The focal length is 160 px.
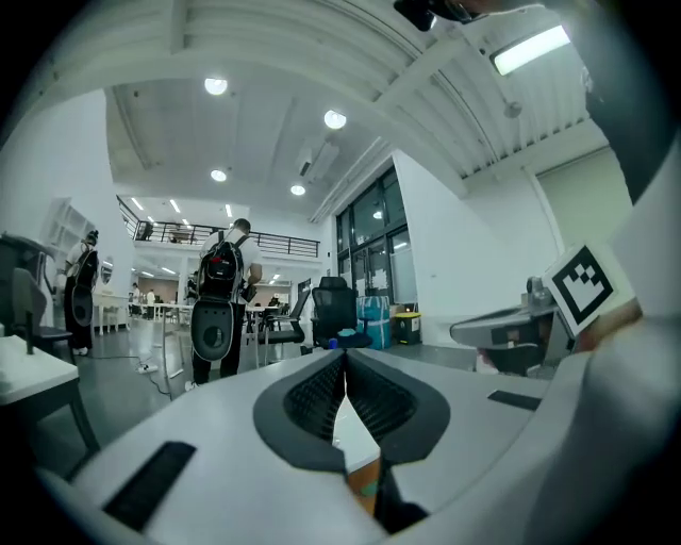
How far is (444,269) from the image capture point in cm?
243.2

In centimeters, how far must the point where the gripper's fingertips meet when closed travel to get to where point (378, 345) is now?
260.3

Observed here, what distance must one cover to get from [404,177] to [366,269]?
8.484 ft

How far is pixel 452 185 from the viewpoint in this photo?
1.90 m

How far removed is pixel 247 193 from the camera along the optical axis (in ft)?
17.57

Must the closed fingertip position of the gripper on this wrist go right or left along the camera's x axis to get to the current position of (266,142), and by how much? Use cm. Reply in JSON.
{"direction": "left", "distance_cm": 220.7}

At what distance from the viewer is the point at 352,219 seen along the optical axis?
5.48 m

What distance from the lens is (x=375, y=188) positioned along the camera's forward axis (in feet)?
15.06

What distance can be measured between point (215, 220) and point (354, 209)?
5.71m

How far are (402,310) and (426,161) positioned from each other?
8.808 feet

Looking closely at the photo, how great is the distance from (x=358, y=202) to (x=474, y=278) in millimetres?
4378

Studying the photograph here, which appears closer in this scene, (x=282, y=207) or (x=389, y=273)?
(x=389, y=273)

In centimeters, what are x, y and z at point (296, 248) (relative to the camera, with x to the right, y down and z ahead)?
(-183.5, -95.5, 644.8)

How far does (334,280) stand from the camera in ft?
6.48

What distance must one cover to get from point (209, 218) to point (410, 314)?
7799mm

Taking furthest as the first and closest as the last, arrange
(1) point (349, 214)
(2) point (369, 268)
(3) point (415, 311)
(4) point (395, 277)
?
(1) point (349, 214) > (2) point (369, 268) > (4) point (395, 277) > (3) point (415, 311)

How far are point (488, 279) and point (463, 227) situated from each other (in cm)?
90.1

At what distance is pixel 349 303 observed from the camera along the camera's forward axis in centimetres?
190.4

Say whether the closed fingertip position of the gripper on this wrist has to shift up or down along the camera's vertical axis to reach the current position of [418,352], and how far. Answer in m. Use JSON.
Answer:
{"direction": "down", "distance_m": 1.143}

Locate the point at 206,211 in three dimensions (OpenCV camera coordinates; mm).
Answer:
(-5459, -2468, 5214)

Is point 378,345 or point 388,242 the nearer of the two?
point 378,345

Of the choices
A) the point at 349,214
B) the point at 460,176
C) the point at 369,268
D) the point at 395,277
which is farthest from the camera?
the point at 349,214

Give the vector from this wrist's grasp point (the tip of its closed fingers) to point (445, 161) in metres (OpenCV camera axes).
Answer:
(1.337, -1.480, 1.507)

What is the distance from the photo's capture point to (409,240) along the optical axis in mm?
3486

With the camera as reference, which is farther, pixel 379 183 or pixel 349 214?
pixel 349 214

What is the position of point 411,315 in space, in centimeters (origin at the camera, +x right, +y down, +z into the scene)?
(120.9, 75.7, 258.6)

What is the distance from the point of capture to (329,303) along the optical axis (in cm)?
183.6
